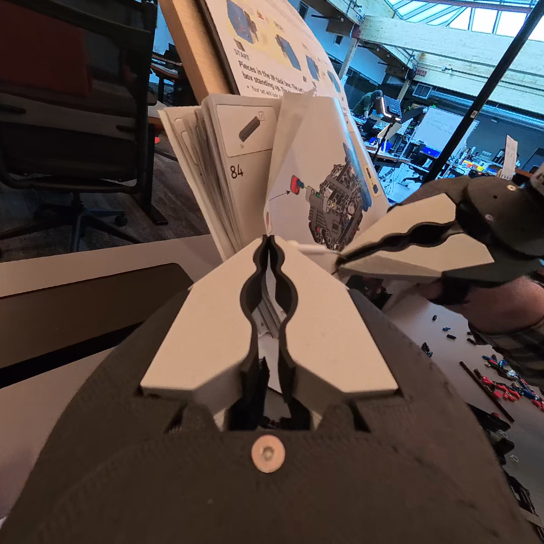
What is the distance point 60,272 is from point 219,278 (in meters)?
0.350

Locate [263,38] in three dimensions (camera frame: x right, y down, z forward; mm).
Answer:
(-7, -177, 199)

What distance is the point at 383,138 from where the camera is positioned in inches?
117.63

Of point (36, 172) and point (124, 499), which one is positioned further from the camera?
point (36, 172)

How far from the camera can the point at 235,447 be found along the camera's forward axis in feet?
0.166

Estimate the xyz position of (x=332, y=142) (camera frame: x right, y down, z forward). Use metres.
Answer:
(0.045, -0.100, 0.204)

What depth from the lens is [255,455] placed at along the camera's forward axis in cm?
5.1

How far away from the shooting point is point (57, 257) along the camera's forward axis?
0.361 m

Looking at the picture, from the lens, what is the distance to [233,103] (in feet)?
0.433

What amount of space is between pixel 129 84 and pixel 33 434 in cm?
111.9

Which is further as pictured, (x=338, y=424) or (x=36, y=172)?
(x=36, y=172)

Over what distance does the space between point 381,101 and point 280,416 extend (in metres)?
3.464

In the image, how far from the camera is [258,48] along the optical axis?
0.187 meters

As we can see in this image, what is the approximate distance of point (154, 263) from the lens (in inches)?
16.30

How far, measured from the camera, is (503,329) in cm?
26.5

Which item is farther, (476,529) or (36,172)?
(36,172)

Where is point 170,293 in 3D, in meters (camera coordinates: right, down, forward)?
(-0.143, 0.028, 0.375)

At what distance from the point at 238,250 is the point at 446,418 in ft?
0.356

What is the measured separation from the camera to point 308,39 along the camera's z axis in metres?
0.304

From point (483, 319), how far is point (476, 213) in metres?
0.124
